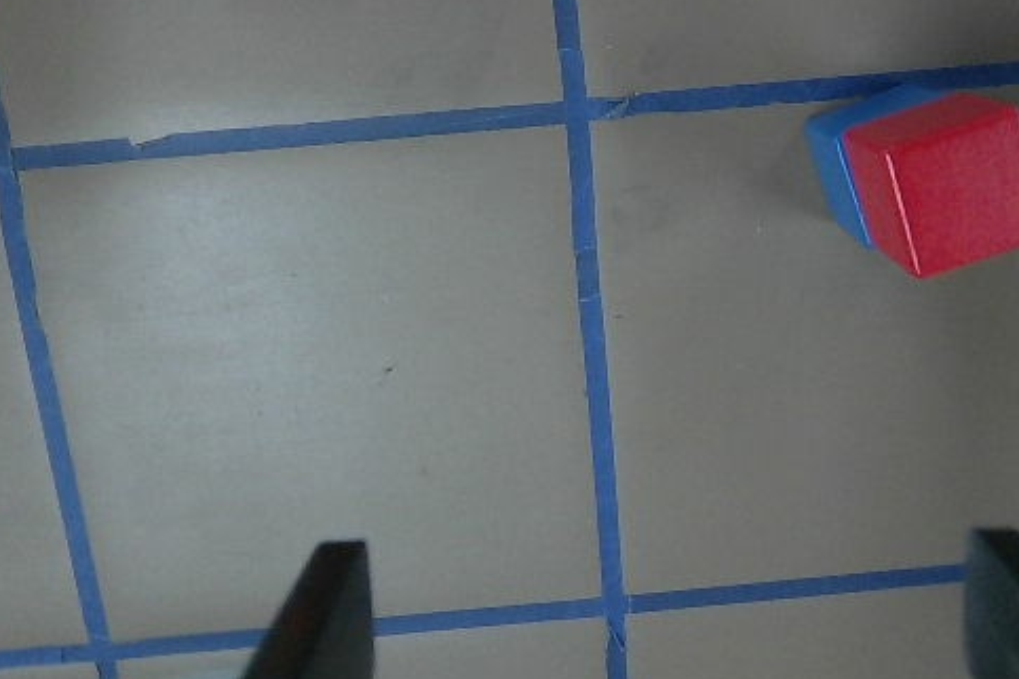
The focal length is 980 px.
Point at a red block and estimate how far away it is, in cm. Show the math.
Location: (944, 171)
Edge pixels: (923, 106), (974, 260)
Span in pixels = √((974 − 923)² + (260 − 106)²) = 162 px
Actual span ≈ 6.0 cm
Distance from the camera = focal length × actual span / span in pixels = 980 × 6.0 / 162 = 36.3 cm
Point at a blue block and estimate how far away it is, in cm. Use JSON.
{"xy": [825, 129], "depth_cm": 39.8}
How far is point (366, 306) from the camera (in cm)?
43.7
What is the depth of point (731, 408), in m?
0.45
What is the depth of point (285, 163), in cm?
42.2
